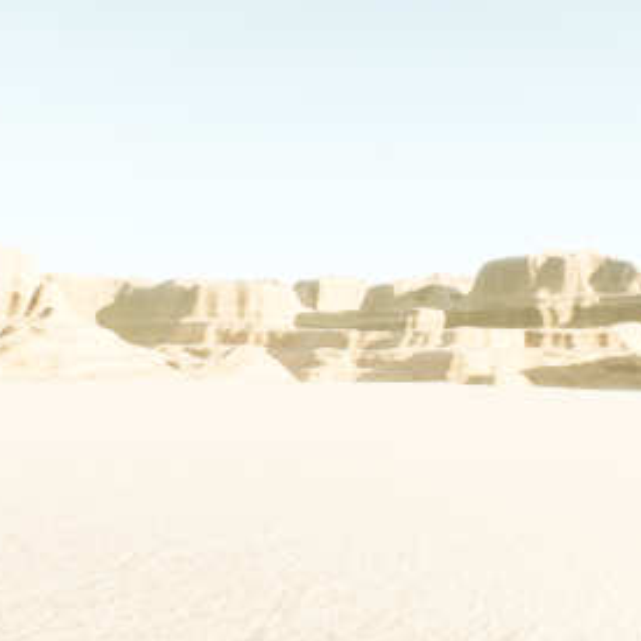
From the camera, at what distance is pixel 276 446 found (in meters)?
32.5

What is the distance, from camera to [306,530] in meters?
16.9

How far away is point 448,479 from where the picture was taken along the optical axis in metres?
24.3

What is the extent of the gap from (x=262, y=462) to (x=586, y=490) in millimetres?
11369

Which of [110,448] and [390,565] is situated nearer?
[390,565]

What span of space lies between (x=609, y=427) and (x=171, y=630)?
3842cm

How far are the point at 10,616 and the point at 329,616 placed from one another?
15.3ft

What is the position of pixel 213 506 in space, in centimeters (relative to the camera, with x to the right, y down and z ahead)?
(-269, 480, 1943)

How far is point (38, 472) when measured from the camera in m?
24.8

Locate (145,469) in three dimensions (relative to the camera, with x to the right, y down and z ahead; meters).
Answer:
(-5.79, 5.05, 25.55)

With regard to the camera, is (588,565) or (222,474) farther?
(222,474)

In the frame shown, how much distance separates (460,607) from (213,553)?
530 centimetres

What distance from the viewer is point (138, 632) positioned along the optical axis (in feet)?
35.1

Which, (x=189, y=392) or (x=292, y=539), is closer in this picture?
(x=292, y=539)

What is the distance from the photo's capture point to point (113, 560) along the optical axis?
14.4 metres

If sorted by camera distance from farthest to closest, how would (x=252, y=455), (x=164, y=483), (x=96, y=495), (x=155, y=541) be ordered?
(x=252, y=455)
(x=164, y=483)
(x=96, y=495)
(x=155, y=541)

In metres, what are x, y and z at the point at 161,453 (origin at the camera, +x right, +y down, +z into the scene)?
(-6.13, 5.25, 29.78)

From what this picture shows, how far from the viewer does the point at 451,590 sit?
12.6 m

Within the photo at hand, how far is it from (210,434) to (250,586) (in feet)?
80.4

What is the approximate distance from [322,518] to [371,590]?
5.62m

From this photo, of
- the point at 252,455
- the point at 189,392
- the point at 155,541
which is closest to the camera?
the point at 155,541

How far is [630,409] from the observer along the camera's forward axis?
61.9 m

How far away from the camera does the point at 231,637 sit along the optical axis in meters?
10.5
